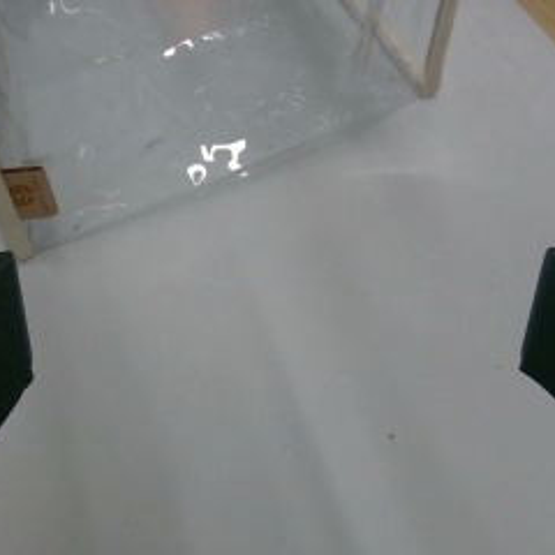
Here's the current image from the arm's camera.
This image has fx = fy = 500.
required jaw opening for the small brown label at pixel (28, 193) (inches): 0.7
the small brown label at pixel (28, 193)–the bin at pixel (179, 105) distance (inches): 4.4
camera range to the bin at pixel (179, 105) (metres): 0.290
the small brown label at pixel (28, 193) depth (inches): 8.6
